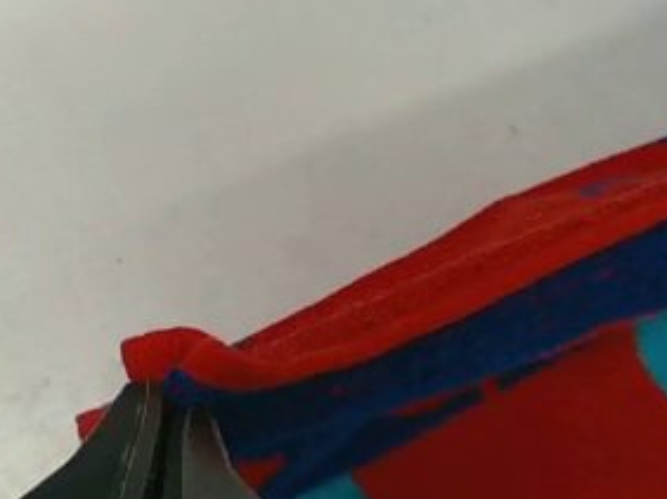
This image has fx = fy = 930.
(1) Guess how far the spot at pixel x=8, y=98 is from the lens.
Solution: 326 millimeters
(2) How far from the camera would you say the spot at pixel x=391, y=62 is?
Solution: 350 millimeters
(3) how much behind the spot at pixel x=29, y=422 is the spot at pixel x=332, y=88
Solution: 46 millimeters
(4) What depth would a depth sensor at the camera report for the spot at pixel x=329, y=93?
Solution: 344 millimeters
(5) What distance separates the spot at pixel x=601, y=381 from the camera?
Solution: 329 millimeters
(6) At what distance from the camera does the spot at pixel x=604, y=469 appear?
Solution: 322 millimeters
